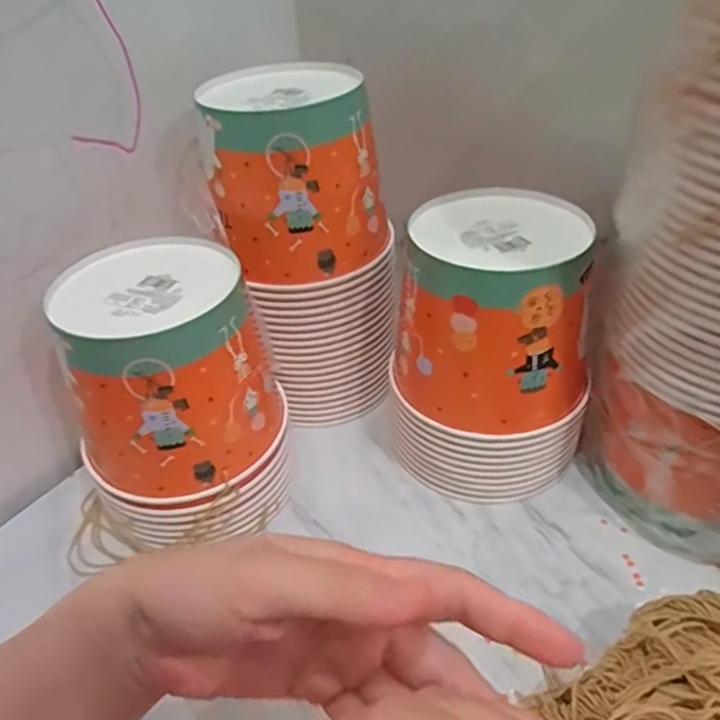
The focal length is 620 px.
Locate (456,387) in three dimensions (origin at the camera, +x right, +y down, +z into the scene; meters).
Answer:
(0.071, 0.021, 0.456)

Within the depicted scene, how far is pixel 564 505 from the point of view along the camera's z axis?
1.646ft

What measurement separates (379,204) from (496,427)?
8.10 inches

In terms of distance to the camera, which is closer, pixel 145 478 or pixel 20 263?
pixel 145 478

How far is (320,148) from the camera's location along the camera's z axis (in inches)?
17.47

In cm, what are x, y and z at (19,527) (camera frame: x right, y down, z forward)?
(-28.9, 14.2, 52.6)

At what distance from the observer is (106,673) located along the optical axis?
245 millimetres

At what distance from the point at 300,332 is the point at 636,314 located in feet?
0.858

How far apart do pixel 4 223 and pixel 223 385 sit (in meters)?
0.212

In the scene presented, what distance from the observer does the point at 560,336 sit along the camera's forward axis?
0.430 m

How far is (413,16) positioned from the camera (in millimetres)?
549

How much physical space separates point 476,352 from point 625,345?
0.319 feet

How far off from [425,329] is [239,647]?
26.2 cm

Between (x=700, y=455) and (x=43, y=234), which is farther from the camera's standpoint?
(x=43, y=234)

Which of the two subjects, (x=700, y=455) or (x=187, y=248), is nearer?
(x=700, y=455)

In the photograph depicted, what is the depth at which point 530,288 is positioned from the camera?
1.310ft

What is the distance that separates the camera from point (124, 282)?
0.443m

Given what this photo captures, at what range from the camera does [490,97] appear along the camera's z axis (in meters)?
0.549

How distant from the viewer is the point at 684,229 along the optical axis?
1.124ft

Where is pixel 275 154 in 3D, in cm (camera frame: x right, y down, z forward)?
(-6.0, -14.6, 44.0)

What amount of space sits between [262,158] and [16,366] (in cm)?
26.4

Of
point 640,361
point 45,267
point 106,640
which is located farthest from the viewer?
point 45,267

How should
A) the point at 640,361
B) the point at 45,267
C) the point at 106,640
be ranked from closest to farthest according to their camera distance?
the point at 106,640 < the point at 640,361 < the point at 45,267
